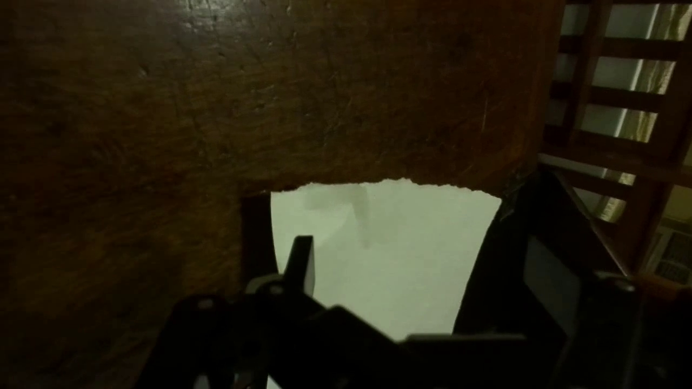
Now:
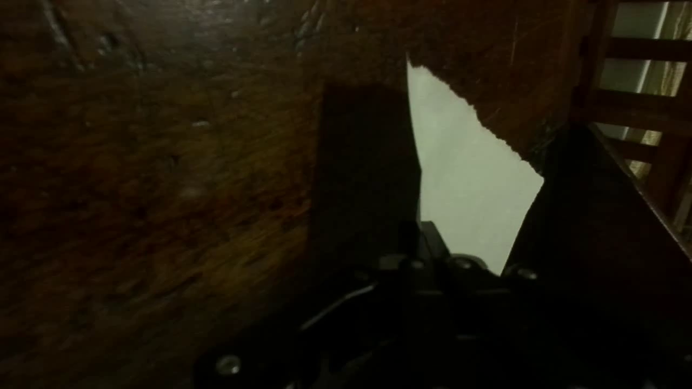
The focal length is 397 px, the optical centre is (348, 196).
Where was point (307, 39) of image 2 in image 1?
[330, 134]
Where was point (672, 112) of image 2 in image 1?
[645, 157]
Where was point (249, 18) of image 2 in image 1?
[297, 127]
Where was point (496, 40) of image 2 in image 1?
[469, 115]
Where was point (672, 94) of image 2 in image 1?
[646, 140]
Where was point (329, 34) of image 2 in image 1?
[344, 129]
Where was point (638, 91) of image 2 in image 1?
[616, 134]
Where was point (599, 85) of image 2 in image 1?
[581, 127]
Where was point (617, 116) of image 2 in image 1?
[597, 158]
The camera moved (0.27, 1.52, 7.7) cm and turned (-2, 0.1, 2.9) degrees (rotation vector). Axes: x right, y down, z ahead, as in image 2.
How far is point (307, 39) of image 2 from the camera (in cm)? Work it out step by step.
Same point in image 1: (330, 134)
Lens distortion: small
With the camera's turn undone = (330, 134) rotated by (2, -0.1, -2.9) degrees = (326, 121)
Disparity in y = 121 - 39 = 82 px
Pixels from centre = 121 - 196 = -75 px
Depth = (focal length · move down - pixels from centre · move ahead) / disparity = (397 · 1.52 - (-75) · 7.7) / 82 = (603.44 - (-577.5)) / 82 = 1180.94 / 82 = 14.4 cm
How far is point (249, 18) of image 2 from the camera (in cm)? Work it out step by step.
Same point in image 1: (297, 127)
Lens distortion: small
With the camera's turn undone = (297, 127) rotated by (2, -0.1, -2.9) degrees = (292, 115)
Disparity in y = 115 - 18 = 97 px
Pixels from centre = 115 - 196 = -81 px
Depth = (focal length · move down - pixels from centre · move ahead) / disparity = (397 · 1.52 - (-81) · 7.7) / 97 = (603.44 - (-623.7)) / 97 = 1227.14 / 97 = 12.7 cm
